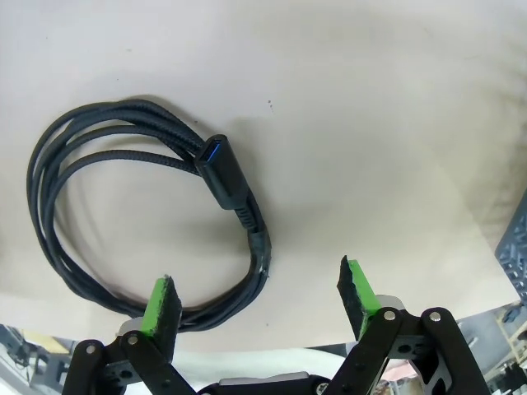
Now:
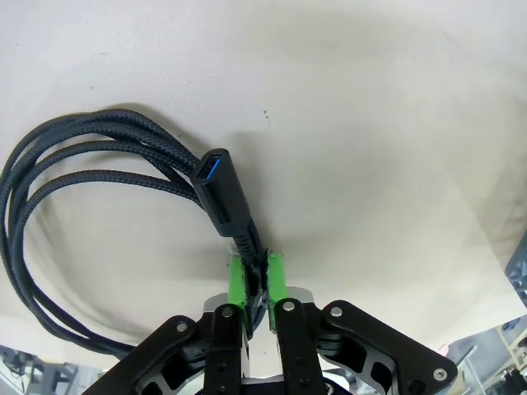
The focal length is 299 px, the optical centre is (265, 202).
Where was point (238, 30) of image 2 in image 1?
[241, 31]
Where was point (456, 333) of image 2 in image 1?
hidden
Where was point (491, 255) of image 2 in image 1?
[479, 236]
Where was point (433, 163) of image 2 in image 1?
[417, 146]
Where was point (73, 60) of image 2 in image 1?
[98, 56]
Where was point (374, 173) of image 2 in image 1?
[361, 154]
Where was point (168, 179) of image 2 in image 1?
[180, 158]
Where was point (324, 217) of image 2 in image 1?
[317, 193]
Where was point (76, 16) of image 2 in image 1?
[100, 17]
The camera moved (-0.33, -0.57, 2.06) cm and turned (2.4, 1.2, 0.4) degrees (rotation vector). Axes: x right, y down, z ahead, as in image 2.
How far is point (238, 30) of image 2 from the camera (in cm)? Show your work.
In image 1: (241, 31)
Lens distortion: too large to triangulate
Depth by eye ≈ 10.0 cm
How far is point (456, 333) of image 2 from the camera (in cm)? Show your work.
In image 1: hidden, so can't triangulate
Depth by eye ≈ 24.9 cm
